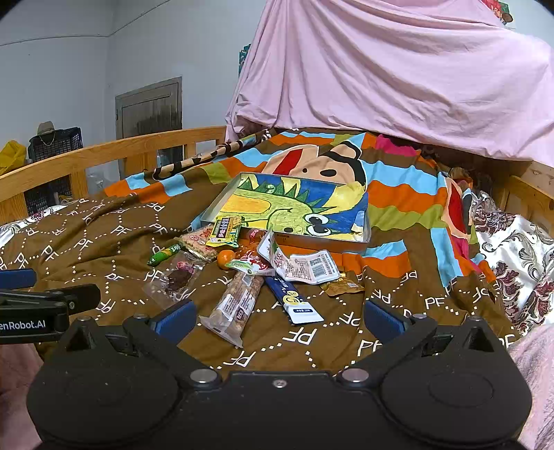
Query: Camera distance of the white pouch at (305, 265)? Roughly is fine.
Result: 44 cm
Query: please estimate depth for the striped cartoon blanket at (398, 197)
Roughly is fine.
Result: 61 cm
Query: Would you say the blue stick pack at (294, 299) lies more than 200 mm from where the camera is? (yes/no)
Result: Yes
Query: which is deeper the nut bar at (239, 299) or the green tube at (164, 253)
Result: The green tube
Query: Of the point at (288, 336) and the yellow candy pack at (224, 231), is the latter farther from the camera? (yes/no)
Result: Yes
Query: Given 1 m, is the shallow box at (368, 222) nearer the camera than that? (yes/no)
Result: Yes
